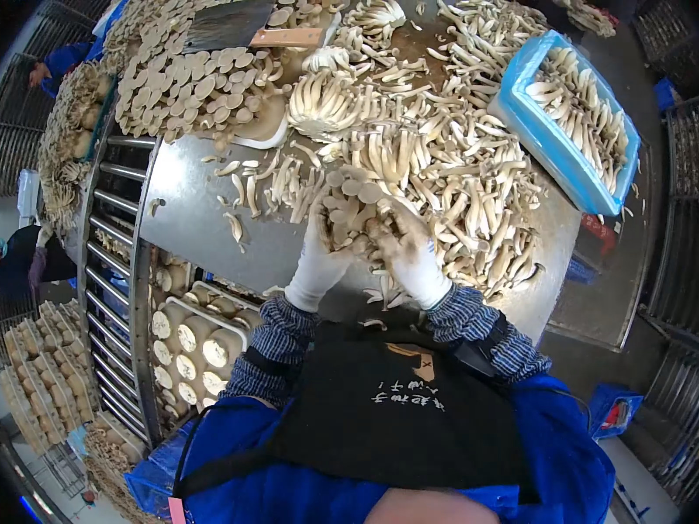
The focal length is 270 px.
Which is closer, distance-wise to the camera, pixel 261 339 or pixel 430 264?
pixel 430 264

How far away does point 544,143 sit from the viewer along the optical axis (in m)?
0.421

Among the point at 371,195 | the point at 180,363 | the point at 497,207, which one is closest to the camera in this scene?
the point at 371,195

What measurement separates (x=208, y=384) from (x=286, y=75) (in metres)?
1.005

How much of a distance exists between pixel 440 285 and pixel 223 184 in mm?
595

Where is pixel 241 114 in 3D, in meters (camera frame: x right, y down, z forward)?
(-0.176, -0.237, 0.358)

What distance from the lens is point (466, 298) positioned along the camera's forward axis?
1.116 ft

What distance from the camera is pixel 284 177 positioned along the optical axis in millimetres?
600

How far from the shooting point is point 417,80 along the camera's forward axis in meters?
0.545

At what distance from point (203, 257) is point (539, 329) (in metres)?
0.966

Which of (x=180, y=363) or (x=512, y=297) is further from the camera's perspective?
(x=180, y=363)

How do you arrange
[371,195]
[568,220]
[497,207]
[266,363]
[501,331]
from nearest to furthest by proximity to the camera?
[371,195] → [501,331] → [266,363] → [497,207] → [568,220]

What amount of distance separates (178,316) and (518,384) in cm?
108.0

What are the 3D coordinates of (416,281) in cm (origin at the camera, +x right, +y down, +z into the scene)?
(8.7, 2.5, 34.2)

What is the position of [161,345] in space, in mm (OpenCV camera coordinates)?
(-787, 348, 870)

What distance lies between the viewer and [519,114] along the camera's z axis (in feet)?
1.325

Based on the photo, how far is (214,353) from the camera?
82.3 centimetres

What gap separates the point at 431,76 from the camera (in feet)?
1.751

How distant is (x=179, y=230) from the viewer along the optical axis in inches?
26.79

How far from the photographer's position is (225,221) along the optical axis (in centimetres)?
64.9

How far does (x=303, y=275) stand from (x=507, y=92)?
0.524 meters

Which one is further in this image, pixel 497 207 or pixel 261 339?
pixel 497 207

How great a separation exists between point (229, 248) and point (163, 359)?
66.6cm
